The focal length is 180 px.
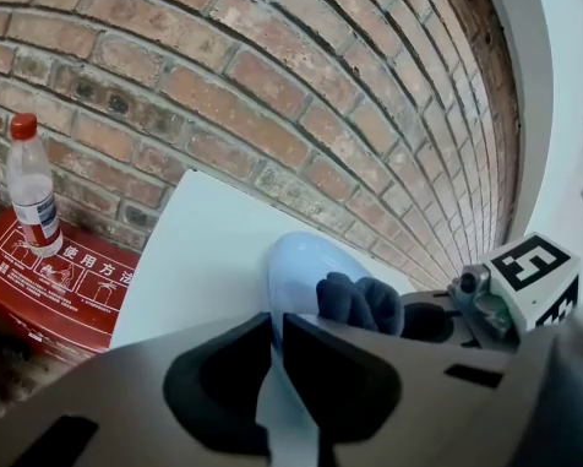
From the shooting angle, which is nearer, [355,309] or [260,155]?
[355,309]

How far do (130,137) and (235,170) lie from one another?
168 millimetres

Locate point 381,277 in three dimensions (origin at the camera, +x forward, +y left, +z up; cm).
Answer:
(47.6, -24.5, -12.0)

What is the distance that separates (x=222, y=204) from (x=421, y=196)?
1.541 ft

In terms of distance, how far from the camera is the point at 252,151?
0.258 metres

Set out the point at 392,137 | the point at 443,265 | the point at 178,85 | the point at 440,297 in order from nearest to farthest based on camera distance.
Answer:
the point at 440,297 < the point at 178,85 < the point at 392,137 < the point at 443,265

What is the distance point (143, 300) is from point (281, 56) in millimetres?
300

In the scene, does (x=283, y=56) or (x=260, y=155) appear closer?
(x=283, y=56)

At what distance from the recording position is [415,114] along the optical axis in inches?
10.89

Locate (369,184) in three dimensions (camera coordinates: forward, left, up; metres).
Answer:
(0.354, -0.158, 0.098)

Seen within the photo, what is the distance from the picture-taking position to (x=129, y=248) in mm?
300

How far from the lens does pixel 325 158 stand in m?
0.296

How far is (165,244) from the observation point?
13.5 centimetres

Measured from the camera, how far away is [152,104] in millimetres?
175

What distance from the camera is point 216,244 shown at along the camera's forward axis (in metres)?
0.177

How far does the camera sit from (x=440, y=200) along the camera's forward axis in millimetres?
453

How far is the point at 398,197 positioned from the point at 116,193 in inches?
22.36
